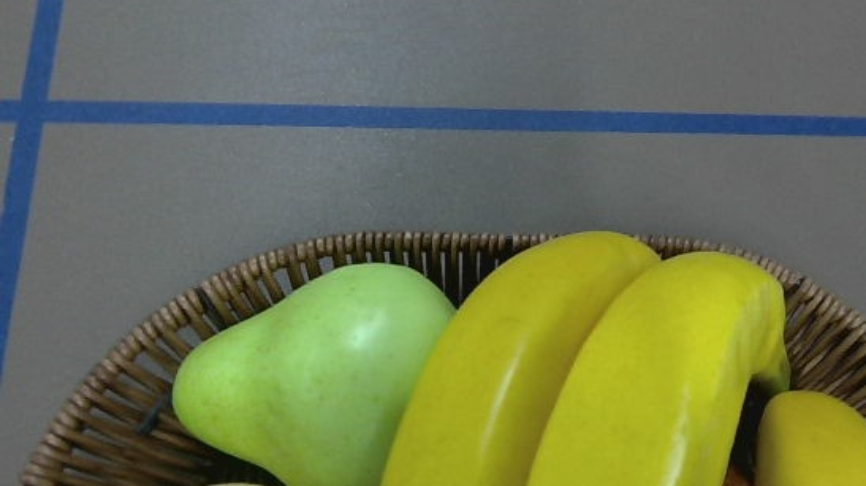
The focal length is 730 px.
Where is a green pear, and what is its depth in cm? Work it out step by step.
Location: (301, 390)
Edges: (263, 468), (347, 266)
Size in the image = √((347 - 263)² + (468 - 266)²) = 219 px
Physical size ≈ 6.3 cm
Depth = focal length · physical size / size in the image = 730 · 6.3 / 219 = 21.0 cm
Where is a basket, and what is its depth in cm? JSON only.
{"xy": [114, 453], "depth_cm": 23.3}
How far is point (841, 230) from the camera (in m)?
0.330
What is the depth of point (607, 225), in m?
0.314
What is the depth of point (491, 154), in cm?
31.6
